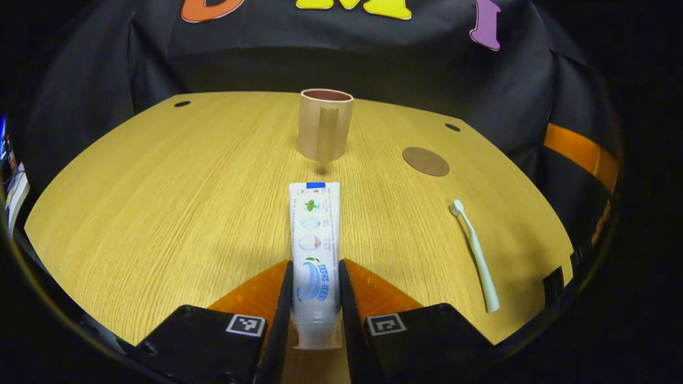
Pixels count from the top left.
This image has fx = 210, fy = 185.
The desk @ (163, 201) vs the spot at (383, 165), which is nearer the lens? desk @ (163, 201)
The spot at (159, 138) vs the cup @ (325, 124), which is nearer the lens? cup @ (325, 124)
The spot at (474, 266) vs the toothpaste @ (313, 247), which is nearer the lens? toothpaste @ (313, 247)
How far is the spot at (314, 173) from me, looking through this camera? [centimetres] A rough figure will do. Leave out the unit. 26
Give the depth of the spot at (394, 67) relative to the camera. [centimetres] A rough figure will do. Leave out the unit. 49
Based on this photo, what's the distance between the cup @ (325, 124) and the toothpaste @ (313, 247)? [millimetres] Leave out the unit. 150
